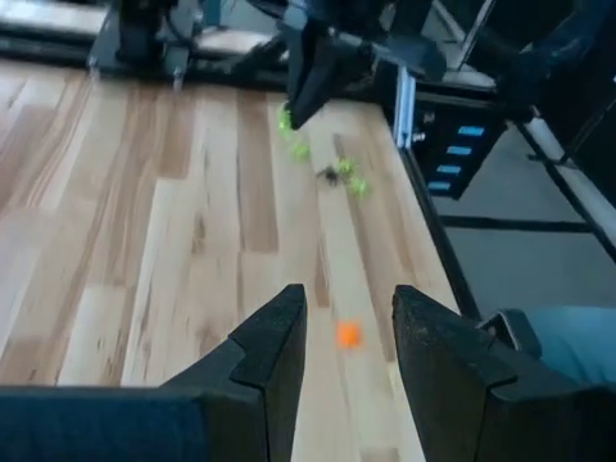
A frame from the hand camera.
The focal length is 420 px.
How much reach is still needed along the approach axis to get level with the small orange decoration at column 349, row 335?
A) 44 cm B) 12 cm C) 84 cm D) 23 cm
D

In the wrist-mounted camera's frame, is an up or a down shift needed to point at the small orange decoration at column 349, row 335?
A) up B) down
B

